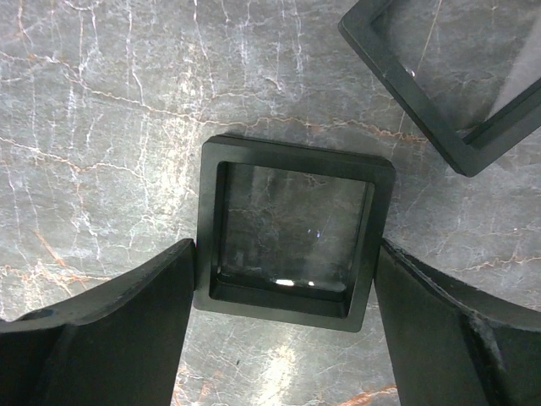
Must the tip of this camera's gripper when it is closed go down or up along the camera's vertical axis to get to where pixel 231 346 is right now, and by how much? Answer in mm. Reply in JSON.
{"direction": "down", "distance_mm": 54}

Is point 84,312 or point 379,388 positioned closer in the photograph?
point 84,312

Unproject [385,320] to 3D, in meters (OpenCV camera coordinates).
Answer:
(0.041, 0.042, 0.128)

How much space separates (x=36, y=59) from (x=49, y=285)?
0.106 m

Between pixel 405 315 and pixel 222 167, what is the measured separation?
8.2cm

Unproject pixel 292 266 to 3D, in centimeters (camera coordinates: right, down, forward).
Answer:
(1.0, 2.9, 16.3)

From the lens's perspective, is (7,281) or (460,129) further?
(7,281)

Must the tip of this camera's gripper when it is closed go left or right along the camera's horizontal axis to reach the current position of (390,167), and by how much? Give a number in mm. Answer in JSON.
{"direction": "right", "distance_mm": 36}

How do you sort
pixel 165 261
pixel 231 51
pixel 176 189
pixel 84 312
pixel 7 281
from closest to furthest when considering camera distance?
pixel 84 312 < pixel 165 261 < pixel 231 51 < pixel 176 189 < pixel 7 281

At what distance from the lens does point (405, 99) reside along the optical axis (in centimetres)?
11.7

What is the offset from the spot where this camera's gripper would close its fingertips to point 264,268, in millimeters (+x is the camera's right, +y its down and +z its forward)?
(-8, 12, 16)

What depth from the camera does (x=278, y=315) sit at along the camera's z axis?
0.488ft

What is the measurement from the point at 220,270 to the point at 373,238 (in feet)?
0.229

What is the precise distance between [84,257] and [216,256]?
0.071 meters

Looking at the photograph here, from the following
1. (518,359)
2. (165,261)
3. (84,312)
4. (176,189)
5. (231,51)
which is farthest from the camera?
(176,189)

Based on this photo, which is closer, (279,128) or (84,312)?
(84,312)

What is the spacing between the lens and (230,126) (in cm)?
14.9

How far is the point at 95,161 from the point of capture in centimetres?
16.2

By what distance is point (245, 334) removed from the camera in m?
0.178

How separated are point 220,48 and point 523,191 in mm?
131

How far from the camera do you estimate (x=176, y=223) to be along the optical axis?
0.543 ft

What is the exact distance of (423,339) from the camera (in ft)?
0.306

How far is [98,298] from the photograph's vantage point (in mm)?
89

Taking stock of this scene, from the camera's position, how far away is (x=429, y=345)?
3.47 inches

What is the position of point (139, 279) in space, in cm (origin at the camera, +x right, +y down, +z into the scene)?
(-3.6, 2.1, 10.1)

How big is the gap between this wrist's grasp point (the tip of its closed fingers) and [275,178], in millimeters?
28

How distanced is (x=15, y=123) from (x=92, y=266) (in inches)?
2.83
